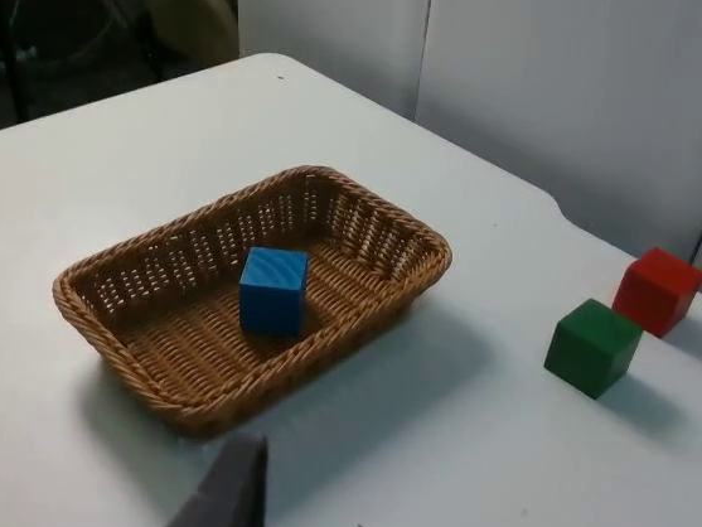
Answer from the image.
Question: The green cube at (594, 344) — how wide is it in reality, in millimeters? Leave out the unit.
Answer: 67

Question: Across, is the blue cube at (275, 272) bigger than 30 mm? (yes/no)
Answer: yes

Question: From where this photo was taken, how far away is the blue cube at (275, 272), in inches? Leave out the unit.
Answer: 24.6

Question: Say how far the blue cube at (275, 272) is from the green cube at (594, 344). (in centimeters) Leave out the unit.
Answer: 25.5

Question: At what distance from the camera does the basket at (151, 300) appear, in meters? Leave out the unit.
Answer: 0.670

